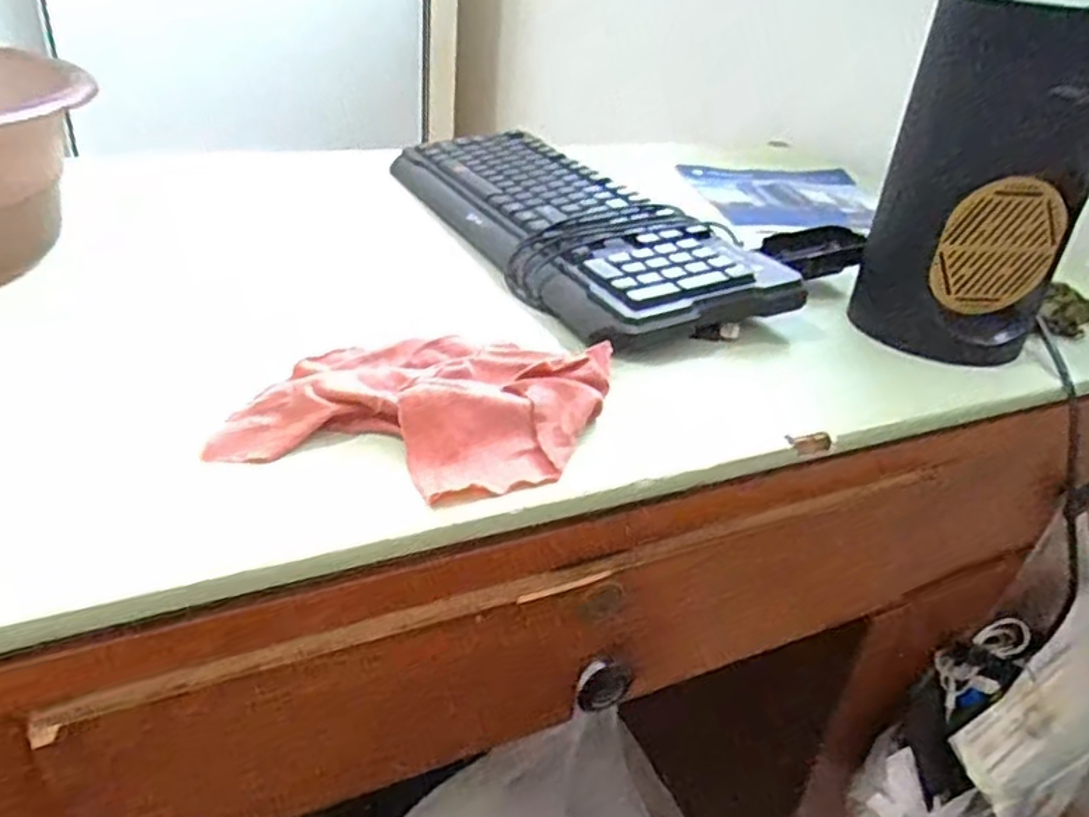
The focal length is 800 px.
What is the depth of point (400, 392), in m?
0.406
